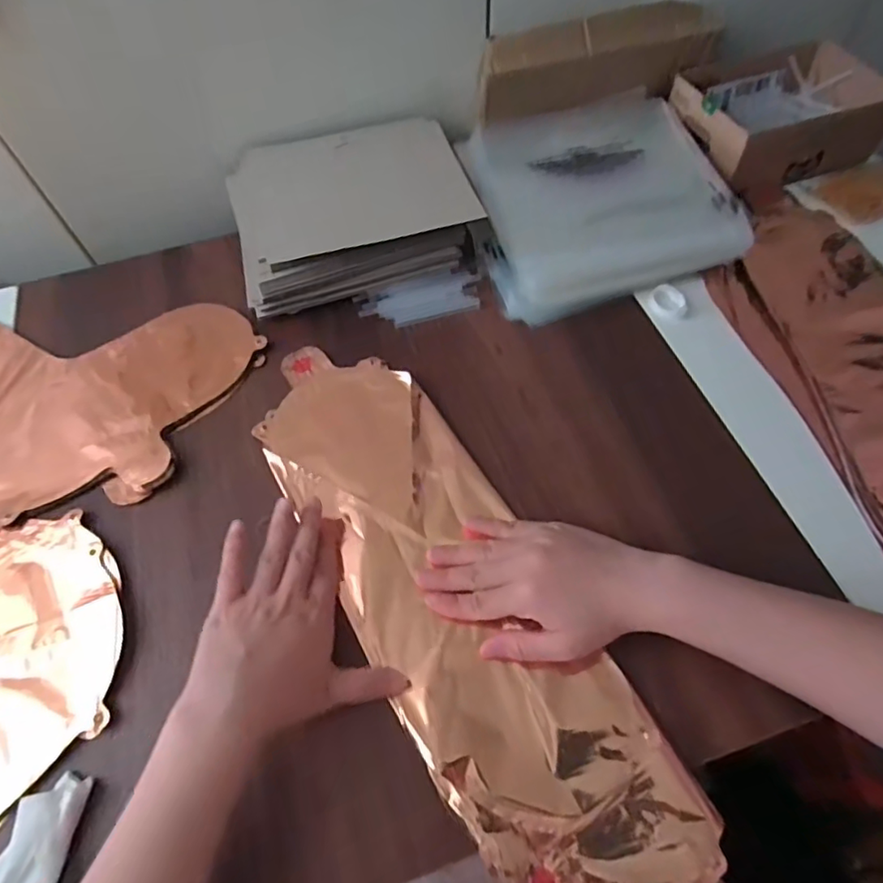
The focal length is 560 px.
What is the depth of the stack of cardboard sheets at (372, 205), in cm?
53.8
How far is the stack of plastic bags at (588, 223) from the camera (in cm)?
54.8
